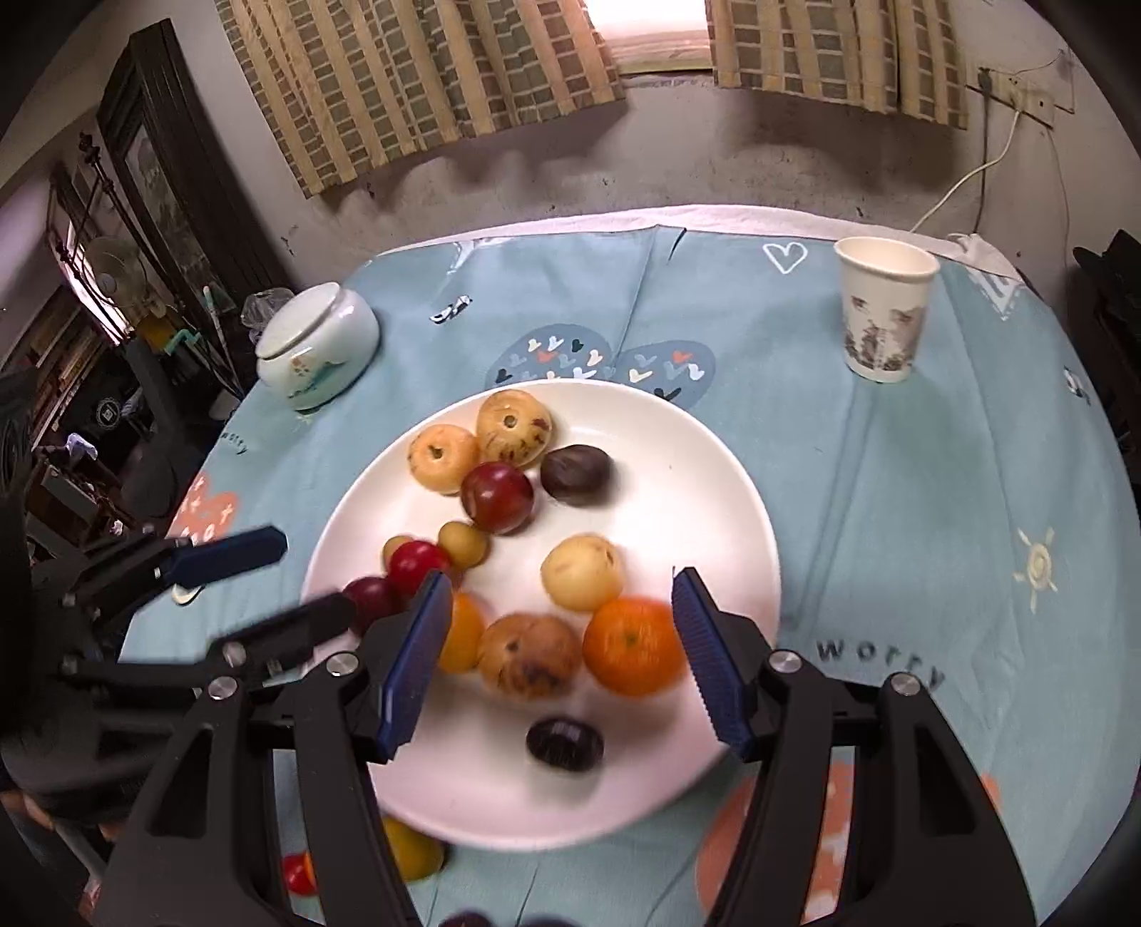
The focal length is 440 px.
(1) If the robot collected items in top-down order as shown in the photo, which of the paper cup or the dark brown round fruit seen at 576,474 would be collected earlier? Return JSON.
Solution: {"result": "the paper cup"}
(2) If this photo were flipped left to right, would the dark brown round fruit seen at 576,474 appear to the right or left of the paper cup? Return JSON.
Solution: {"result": "right"}
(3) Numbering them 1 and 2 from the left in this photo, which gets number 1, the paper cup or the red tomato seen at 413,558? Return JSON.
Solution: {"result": "the red tomato"}
